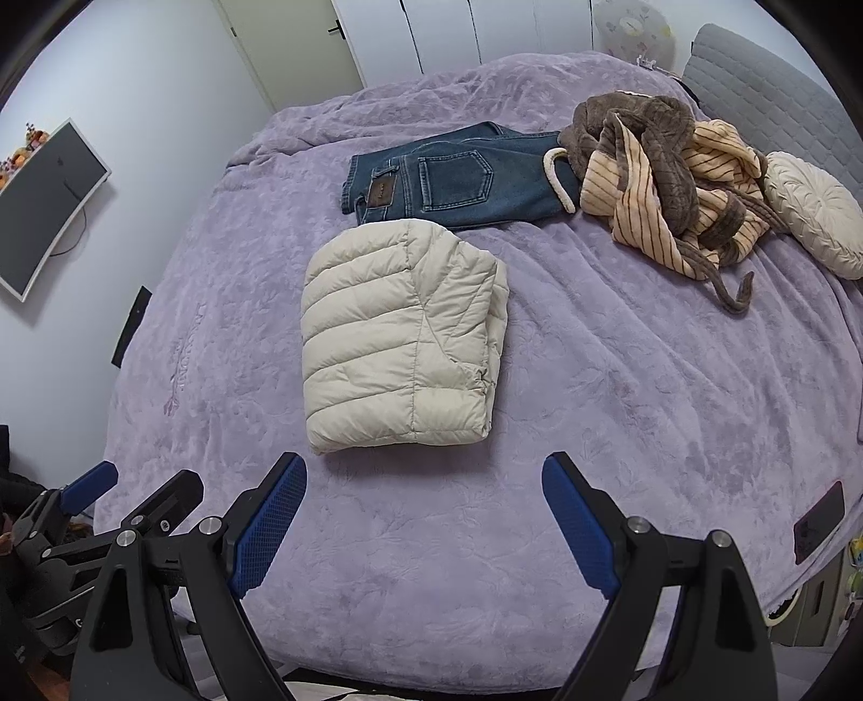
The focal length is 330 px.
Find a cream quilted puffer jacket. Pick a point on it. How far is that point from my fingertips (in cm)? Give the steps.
Where the fingertips would meet: at (426, 458), depth ≈ 12.9 cm
Cream quilted puffer jacket: at (403, 324), depth ≈ 35.5 cm
Forward = object depth - fingertip depth = 35.5 - 12.9 = 22.6 cm
Right of the fingertips ≈ -2.3 cm
Down from the fingertips ≈ -8.2 cm
Total distance = √(forward² + right² + down²) = √(22.6² + (-2.3)² + (-8.2)²) = 24.2 cm
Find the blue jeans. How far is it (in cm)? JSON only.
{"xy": [474, 176], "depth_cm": 51.7}
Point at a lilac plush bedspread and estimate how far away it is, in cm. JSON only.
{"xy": [420, 565], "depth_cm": 32.5}
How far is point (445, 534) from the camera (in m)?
0.339
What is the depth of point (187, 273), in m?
0.656
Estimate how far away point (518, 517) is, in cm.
33.2
